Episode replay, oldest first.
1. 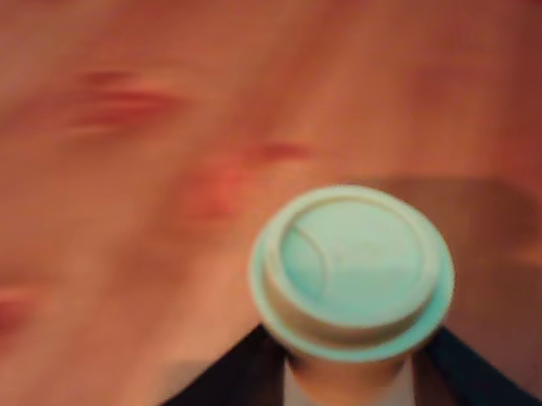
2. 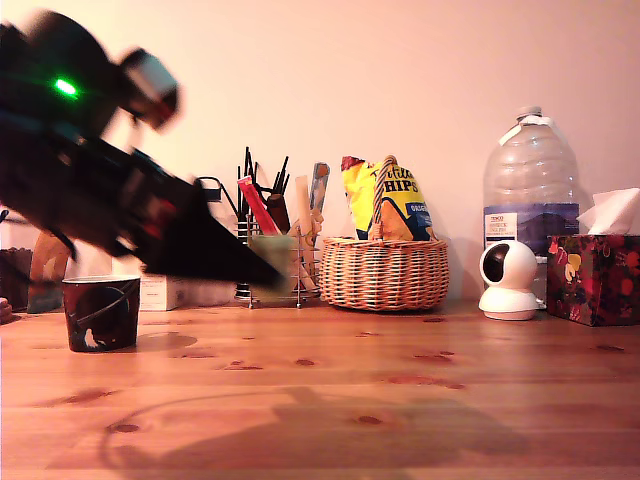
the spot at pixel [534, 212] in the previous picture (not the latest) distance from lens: 27.6 centimetres
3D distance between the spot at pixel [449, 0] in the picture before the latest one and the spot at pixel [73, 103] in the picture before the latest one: 24.1 centimetres
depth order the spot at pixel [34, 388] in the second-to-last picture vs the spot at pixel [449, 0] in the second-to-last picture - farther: the spot at pixel [449, 0] in the second-to-last picture
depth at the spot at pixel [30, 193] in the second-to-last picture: 28.7 centimetres
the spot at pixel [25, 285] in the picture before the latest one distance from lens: 25.5 centimetres
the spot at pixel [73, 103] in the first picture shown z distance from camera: 32.8 centimetres
